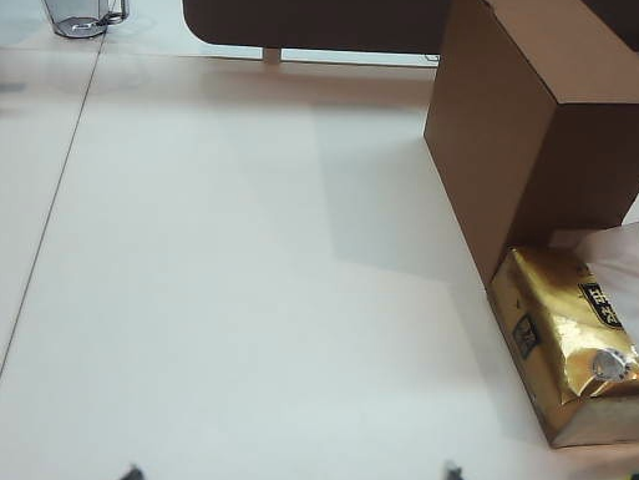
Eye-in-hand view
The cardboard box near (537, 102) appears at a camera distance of 38 cm.
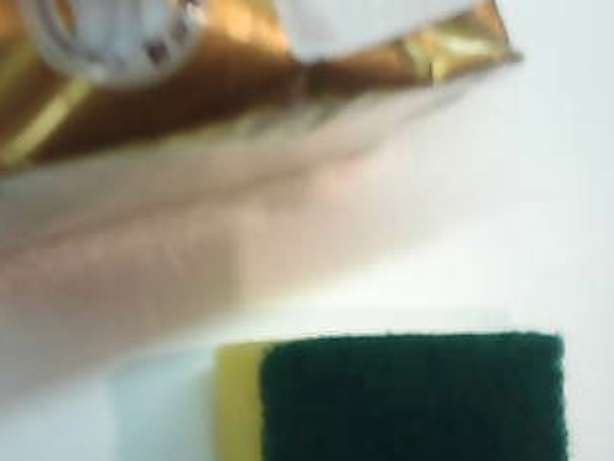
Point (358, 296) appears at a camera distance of 20 cm.
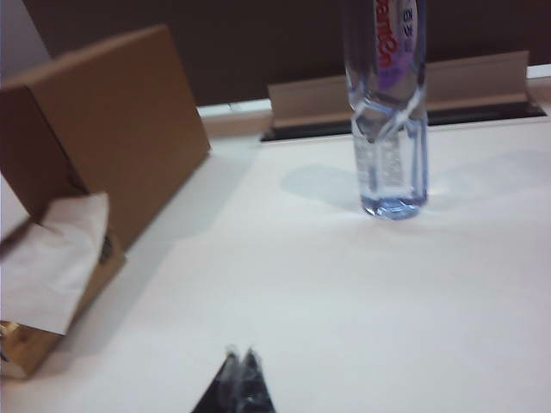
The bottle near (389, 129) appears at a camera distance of 32 cm.
